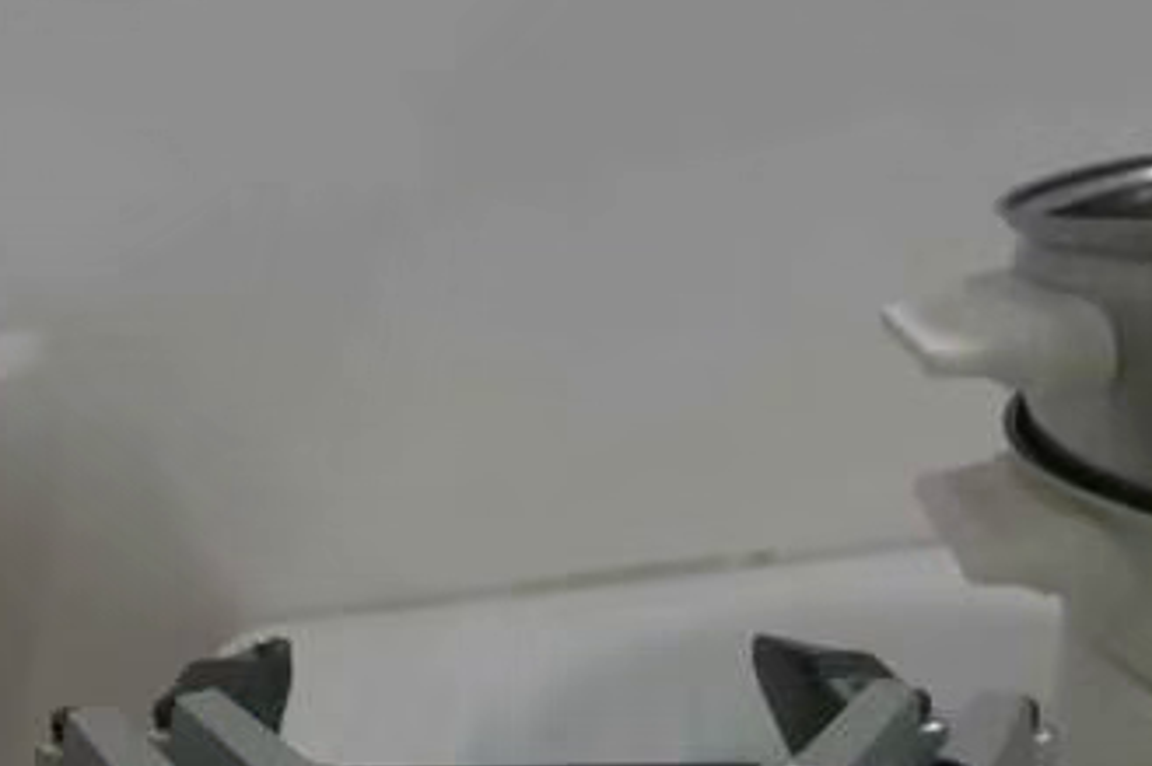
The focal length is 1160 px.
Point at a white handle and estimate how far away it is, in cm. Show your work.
Location: (1003, 330)
Edge pixels: (891, 332), (1111, 332)
Span in the image = 1111 - 891 = 220 px
Real span: about 5.8 cm
Depth = focal length * real span / span in the image = 1160 * 5.8 / 220 = 30.6 cm
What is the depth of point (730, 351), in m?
0.67
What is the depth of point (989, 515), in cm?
33.7
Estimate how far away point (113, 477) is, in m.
0.74
